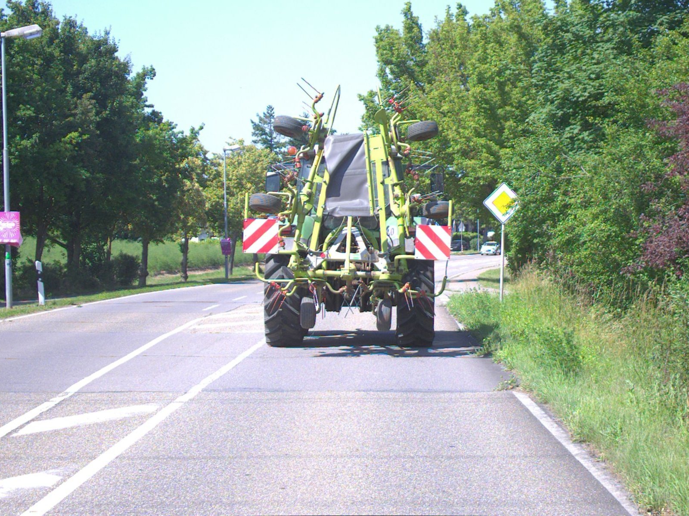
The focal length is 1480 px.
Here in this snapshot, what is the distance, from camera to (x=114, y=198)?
2355 inches

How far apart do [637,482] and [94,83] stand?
48.7 m

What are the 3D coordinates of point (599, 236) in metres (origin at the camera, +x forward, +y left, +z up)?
(21.27, -3.68, 0.31)

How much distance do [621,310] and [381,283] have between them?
16.3ft

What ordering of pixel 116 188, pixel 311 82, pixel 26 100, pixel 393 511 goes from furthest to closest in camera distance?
pixel 116 188, pixel 26 100, pixel 311 82, pixel 393 511

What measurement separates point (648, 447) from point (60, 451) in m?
4.04

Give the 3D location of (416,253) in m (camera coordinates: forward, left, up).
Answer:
(17.93, -0.87, 0.06)

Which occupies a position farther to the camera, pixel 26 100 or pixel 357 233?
pixel 26 100

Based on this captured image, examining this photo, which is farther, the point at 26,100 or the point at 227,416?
the point at 26,100

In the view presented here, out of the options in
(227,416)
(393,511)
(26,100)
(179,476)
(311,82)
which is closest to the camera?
(393,511)

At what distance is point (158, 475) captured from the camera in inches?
367

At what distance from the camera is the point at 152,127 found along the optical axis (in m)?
61.4

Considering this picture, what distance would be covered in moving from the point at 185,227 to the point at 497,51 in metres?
21.8

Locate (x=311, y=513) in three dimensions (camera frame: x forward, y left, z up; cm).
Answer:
(800, 18, -138)

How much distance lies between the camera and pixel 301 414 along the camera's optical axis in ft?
40.6

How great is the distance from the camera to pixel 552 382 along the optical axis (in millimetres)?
13497

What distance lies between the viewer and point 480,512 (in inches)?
315

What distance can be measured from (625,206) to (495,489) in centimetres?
1237

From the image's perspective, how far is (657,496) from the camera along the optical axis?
7971mm

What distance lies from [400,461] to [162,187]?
54519mm

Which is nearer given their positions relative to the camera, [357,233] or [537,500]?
[537,500]

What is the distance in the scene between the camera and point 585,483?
889 cm

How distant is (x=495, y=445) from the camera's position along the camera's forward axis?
34.6 ft
